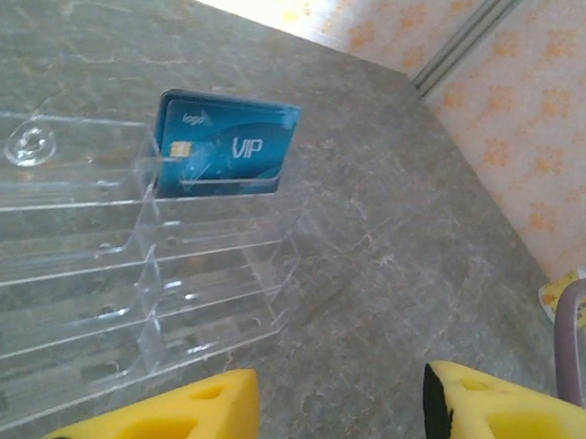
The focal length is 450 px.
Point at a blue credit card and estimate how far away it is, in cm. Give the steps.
Location: (224, 145)
Edge pixels: (218, 194), (230, 98)
Size in pixels = √((230 − 218)² + (194 − 98)²) = 97 px
Physical size ≈ 5.8 cm
Depth = focal length × physical size ÷ size in pixels = 450 × 5.8 ÷ 97 = 26.9 cm
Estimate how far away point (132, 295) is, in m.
0.268
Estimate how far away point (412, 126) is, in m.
0.708
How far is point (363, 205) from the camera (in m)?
0.488
